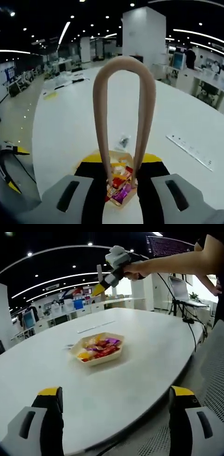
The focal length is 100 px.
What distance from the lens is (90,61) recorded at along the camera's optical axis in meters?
5.783

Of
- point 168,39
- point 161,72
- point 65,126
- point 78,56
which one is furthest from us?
point 78,56

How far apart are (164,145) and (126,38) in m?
3.358

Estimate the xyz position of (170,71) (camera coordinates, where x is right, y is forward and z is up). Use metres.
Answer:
(2.593, 3.575, 1.810)

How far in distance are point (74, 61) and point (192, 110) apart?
659.8 cm

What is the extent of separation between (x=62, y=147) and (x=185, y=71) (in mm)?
2408

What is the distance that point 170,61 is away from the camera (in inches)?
75.22

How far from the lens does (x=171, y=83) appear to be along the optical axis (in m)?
2.230

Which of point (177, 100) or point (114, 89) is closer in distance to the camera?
point (177, 100)

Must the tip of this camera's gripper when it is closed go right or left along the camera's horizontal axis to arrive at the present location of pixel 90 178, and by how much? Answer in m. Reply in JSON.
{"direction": "left", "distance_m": 0.039}

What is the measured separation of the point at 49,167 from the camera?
0.923ft

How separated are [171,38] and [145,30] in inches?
133.51

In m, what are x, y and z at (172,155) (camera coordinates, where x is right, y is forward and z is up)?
(0.226, 0.298, -0.167)

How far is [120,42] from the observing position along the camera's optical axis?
2868 millimetres

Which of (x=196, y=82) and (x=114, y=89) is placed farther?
(x=196, y=82)

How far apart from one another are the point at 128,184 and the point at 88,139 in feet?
0.789

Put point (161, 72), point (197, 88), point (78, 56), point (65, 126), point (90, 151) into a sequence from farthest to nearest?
point (78, 56), point (161, 72), point (197, 88), point (65, 126), point (90, 151)

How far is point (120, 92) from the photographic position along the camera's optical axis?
734 millimetres

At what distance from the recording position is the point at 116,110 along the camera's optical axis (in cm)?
55.2

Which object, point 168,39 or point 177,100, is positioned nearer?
point 177,100

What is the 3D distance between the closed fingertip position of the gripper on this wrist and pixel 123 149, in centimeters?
23.8

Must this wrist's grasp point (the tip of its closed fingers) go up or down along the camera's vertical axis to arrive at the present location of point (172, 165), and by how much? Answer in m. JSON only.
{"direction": "down", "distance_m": 0.140}

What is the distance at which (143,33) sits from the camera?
6.664 feet

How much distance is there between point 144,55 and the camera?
2.325 m

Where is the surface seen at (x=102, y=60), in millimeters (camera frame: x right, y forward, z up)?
(-669, 5729, 3254)

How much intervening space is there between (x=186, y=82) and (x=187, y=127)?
1.832m

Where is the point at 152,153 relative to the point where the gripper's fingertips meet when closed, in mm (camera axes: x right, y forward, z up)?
(120, 194, -103)
